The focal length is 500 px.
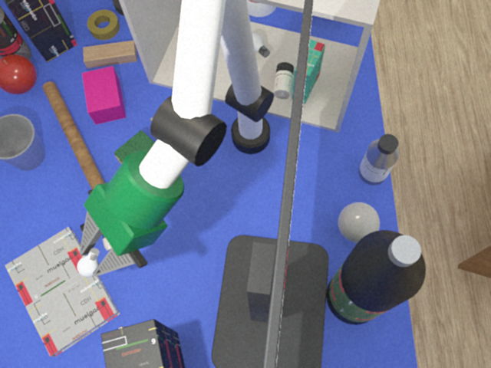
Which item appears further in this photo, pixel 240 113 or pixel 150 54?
pixel 150 54

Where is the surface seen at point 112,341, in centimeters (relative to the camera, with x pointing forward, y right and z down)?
(60.0, -16.1, 19.1)

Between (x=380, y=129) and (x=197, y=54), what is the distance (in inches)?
21.08

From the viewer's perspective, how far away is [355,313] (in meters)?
0.69

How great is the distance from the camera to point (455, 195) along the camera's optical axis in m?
1.77

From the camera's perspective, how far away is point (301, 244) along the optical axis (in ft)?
2.71

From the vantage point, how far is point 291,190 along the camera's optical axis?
393 mm

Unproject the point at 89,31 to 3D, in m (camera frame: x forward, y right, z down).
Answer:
(1.012, -0.319, -0.311)

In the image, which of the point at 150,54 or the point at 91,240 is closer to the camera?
the point at 91,240

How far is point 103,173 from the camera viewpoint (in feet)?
2.93

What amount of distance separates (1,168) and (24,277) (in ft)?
0.73

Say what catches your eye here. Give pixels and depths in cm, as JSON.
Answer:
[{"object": "block", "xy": [110, 54], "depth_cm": 96.2}]

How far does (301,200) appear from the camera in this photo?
34.06 inches

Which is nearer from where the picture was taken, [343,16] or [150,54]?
[343,16]

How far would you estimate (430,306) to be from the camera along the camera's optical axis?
163.0 cm

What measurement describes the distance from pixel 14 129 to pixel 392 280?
0.69 metres

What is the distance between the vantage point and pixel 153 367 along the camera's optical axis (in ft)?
1.93

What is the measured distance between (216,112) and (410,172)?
3.591 ft
